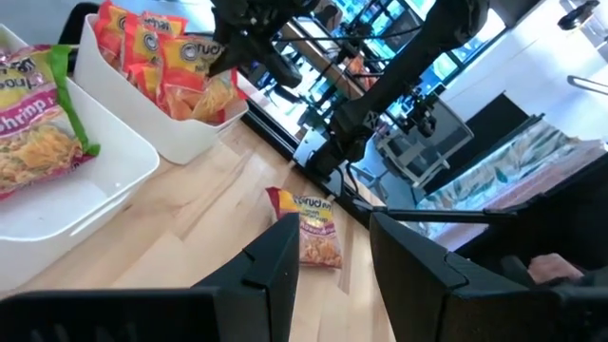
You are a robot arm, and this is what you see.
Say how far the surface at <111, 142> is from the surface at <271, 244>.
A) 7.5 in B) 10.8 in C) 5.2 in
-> B
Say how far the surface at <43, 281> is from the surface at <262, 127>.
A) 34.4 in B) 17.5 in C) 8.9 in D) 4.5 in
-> B
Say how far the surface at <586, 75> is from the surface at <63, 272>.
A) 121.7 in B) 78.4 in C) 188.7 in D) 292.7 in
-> C
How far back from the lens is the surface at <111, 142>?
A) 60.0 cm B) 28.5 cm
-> B
